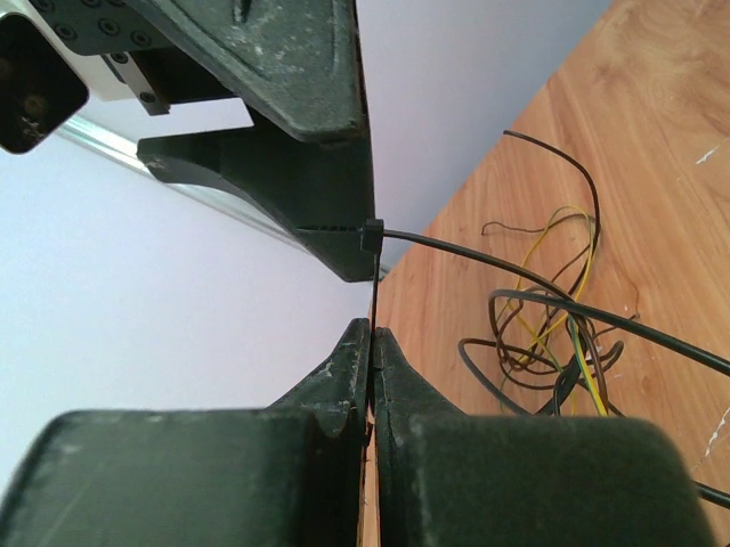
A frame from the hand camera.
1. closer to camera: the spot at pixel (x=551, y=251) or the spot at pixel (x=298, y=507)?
the spot at pixel (x=298, y=507)
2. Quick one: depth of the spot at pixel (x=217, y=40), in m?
roughly 0.091 m
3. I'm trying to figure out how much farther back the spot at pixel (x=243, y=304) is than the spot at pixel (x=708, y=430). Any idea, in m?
roughly 0.514 m
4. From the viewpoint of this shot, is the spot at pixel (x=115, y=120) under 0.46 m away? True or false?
false
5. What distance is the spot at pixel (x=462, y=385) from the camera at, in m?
roughly 0.404 m
